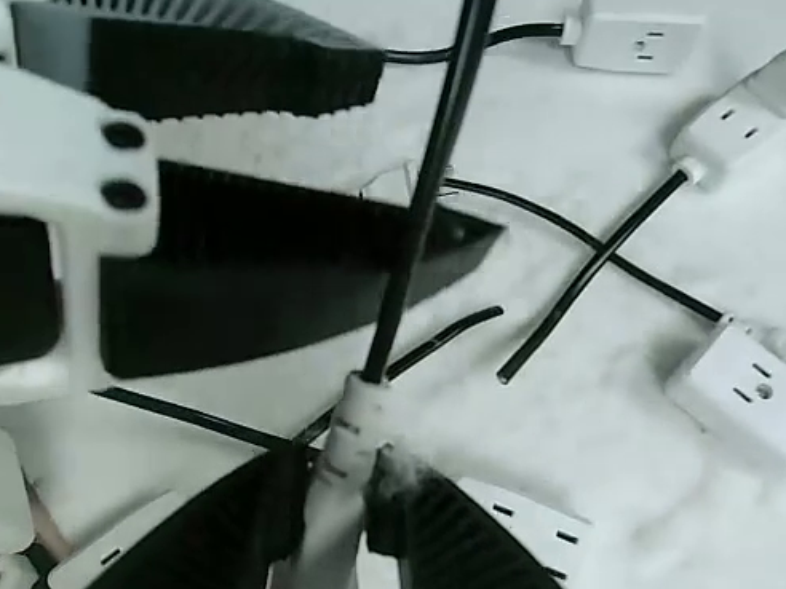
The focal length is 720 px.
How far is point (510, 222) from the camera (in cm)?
28.4
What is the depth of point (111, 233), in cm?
8.0
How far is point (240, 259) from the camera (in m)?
0.09
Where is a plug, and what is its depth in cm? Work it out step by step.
Pixel: (641, 32)
Opposite edges: (564, 32), (700, 32)
Size in the image = 700 - 564 = 136 px
Actual size: about 5.2 cm
Depth = focal length * actual size / size in the image = 720 * 5.2 / 136 = 27.5 cm
